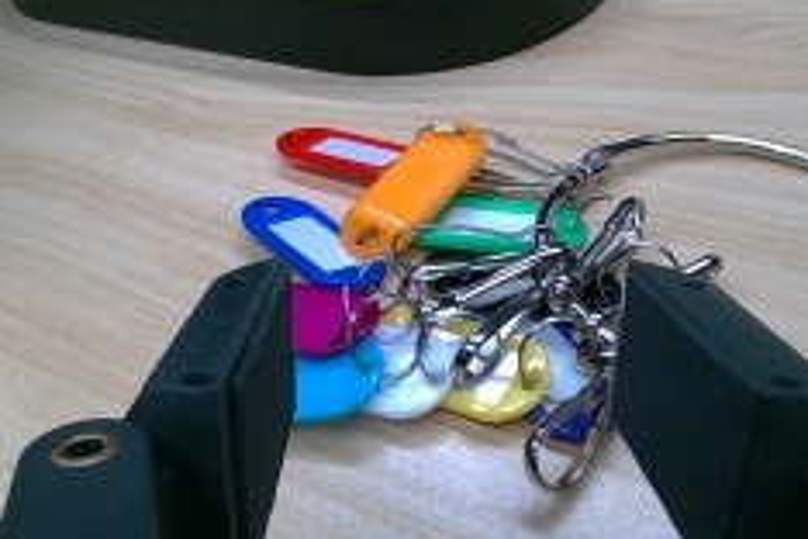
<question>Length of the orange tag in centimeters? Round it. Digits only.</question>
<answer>5</answer>
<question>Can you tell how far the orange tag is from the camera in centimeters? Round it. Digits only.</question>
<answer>19</answer>
